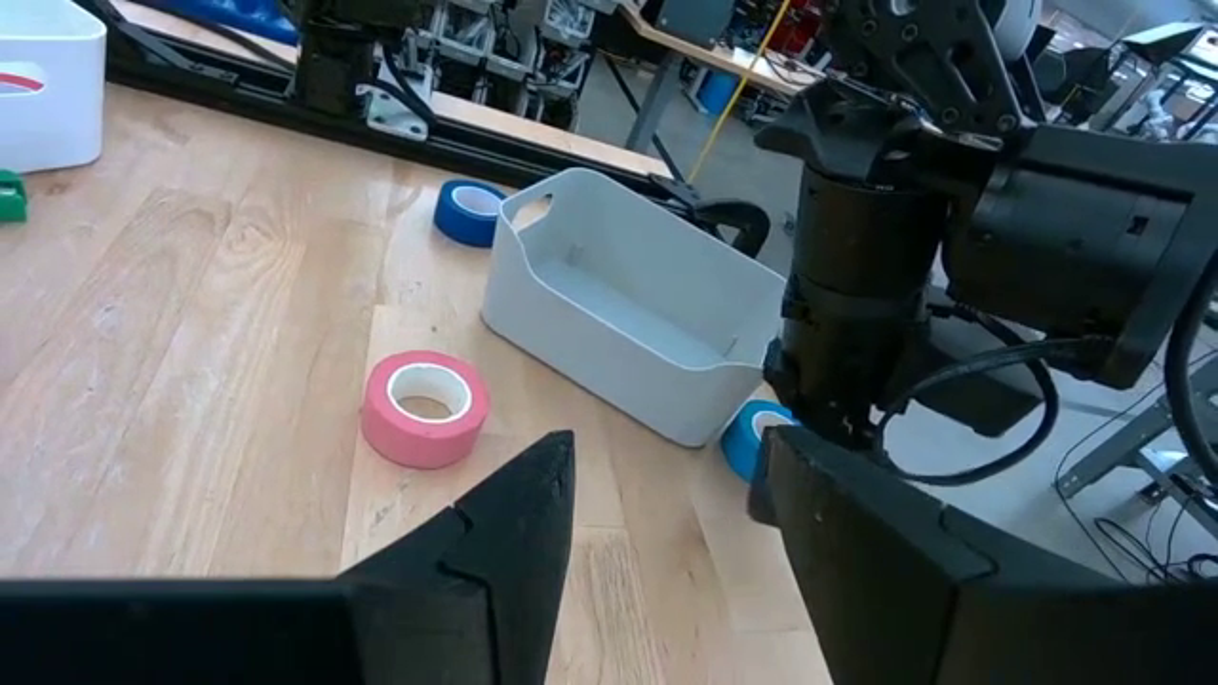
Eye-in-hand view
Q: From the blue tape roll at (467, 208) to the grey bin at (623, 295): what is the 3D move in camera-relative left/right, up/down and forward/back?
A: Right 12.1 centimeters, down 6.5 centimeters, forward 3.3 centimeters.
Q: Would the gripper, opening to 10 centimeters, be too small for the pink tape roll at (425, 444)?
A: No.
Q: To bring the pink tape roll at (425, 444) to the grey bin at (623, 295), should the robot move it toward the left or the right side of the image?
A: Right.
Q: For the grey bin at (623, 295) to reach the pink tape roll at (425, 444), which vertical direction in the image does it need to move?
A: Down.
